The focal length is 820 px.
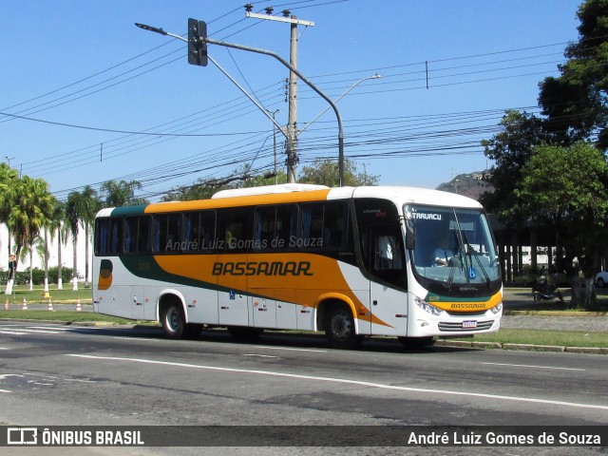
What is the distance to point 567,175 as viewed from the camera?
87.8 feet

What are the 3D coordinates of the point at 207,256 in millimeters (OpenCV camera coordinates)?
(-2501, 752, 21312)

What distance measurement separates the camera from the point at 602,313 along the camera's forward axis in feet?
90.5

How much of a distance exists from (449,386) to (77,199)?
66.8 metres

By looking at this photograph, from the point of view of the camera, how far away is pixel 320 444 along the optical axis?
26.5 feet

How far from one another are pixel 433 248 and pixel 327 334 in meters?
3.26

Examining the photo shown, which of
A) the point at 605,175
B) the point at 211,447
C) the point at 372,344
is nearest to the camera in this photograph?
the point at 211,447

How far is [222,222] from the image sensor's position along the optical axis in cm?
2100

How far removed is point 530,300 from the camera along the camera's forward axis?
3803 cm

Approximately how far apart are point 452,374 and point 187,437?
5.88 meters

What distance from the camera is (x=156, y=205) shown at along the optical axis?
23.0m

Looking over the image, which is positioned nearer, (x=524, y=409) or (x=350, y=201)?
(x=524, y=409)

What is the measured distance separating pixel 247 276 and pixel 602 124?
1583cm

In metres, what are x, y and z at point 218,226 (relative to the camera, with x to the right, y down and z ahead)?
(-2.18, -0.04, 21.09)

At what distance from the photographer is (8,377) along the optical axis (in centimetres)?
1380

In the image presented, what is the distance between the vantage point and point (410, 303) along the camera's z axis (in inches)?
658

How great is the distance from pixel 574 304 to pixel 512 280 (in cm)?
2958

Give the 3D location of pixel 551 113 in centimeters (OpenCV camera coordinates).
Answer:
(940, -435, 3122)

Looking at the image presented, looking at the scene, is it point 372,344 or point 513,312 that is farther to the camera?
point 513,312

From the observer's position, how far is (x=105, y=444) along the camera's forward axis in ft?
27.0

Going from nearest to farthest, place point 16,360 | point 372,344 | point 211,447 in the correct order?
point 211,447 → point 16,360 → point 372,344

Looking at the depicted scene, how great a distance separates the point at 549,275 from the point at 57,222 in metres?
45.9
